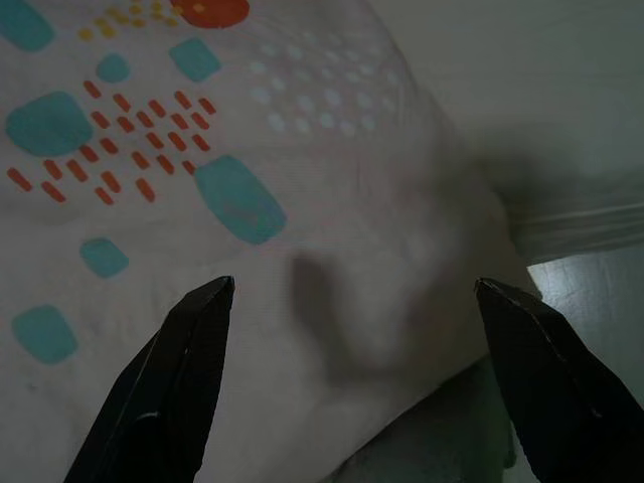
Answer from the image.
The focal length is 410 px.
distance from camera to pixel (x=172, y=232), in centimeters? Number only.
18.9

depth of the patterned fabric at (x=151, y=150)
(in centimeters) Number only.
19.1

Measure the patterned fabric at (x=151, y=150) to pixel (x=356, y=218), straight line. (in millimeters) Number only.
103

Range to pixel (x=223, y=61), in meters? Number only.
0.197

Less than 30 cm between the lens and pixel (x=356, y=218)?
Yes

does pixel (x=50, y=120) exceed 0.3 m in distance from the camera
No

